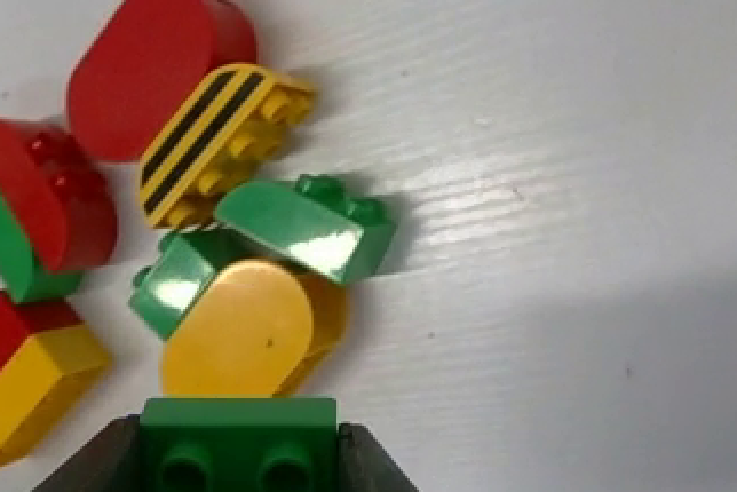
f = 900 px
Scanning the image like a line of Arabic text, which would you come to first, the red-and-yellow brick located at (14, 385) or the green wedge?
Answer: The green wedge.
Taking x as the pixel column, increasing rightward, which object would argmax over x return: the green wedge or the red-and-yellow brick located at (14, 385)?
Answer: The green wedge.
